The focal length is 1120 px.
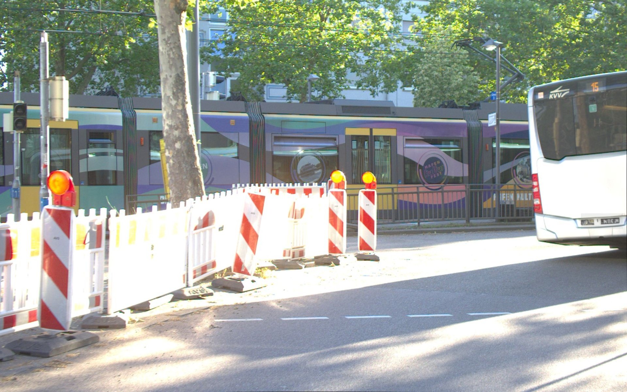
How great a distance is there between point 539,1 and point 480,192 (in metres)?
28.4

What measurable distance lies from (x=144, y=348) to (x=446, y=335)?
9.69 feet

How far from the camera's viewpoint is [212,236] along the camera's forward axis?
522 inches

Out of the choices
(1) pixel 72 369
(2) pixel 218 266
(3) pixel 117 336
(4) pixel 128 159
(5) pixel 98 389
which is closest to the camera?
(5) pixel 98 389

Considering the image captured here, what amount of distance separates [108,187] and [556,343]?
16512 mm

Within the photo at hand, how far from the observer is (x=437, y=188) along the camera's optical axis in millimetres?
29715

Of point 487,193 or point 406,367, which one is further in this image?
point 487,193

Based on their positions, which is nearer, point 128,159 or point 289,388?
point 289,388

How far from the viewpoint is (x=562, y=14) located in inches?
2011

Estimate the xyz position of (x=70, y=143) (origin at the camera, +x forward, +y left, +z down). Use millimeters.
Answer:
(24747, 5328, -1069)

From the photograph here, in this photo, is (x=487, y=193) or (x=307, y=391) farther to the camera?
(x=487, y=193)

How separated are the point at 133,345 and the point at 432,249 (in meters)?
12.9

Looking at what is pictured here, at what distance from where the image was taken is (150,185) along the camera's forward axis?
2596cm

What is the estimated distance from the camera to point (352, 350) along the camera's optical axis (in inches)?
385

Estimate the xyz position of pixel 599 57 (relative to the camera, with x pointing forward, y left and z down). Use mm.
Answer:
(53275, -13703, -6371)

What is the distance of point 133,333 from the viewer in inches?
406

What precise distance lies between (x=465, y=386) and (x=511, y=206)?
65.6ft

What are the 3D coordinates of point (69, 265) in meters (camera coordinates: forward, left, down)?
(9.31, 2.02, 0.61)

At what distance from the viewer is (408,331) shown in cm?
1090

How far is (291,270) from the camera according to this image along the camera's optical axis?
16.9 meters

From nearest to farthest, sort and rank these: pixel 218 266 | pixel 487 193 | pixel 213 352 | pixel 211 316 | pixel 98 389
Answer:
pixel 98 389
pixel 213 352
pixel 211 316
pixel 218 266
pixel 487 193

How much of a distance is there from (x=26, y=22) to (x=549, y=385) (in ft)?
127

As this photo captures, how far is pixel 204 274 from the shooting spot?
43.3 ft
